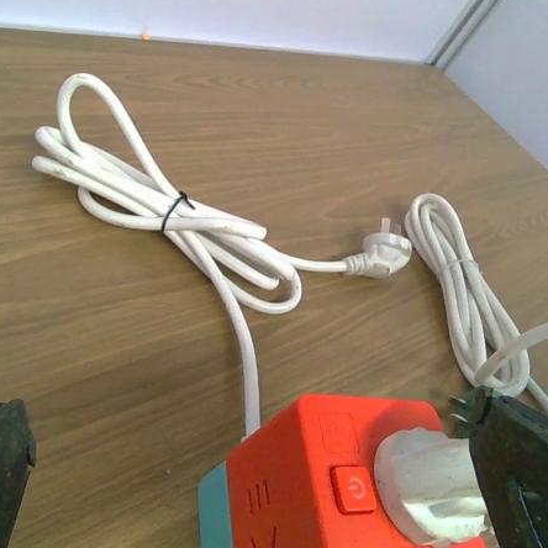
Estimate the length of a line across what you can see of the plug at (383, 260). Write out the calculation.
Real size ≈ 2.9 cm
Edges: (364, 242), (395, 271)
Size in the image = √((395 - 364)² + (271 - 242)²) = 42 px
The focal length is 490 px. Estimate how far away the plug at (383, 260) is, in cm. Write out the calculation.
Distance = focal length · real size / size in the image = 490 · 2.9 / 42 = 33.8 cm
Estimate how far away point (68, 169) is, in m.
0.261
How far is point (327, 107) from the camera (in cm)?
49.8
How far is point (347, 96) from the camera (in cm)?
53.6
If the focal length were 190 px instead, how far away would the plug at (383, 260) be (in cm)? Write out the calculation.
Distance = focal length · real size / size in the image = 190 · 2.9 / 42 = 13.1 cm
